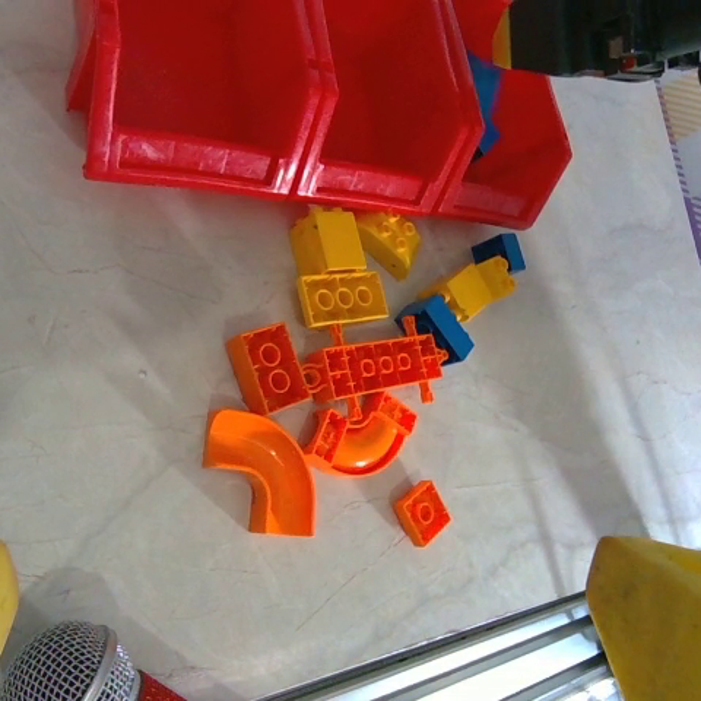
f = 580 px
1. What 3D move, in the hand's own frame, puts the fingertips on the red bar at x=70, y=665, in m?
0.087 m left / 0.132 m down / 0.076 m forward.
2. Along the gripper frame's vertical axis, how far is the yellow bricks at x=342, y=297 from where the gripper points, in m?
0.058 m down.
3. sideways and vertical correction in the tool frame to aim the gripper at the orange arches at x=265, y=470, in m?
0.017 m left / 0.126 m down.
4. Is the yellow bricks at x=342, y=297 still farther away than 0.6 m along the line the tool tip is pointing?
No.
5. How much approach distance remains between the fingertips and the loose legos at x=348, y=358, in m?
~0.255 m.
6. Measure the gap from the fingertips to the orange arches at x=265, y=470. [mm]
~229 mm.
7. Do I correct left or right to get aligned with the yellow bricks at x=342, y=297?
Right.
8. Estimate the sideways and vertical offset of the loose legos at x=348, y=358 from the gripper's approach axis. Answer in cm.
3.3 cm right / 8.9 cm down.
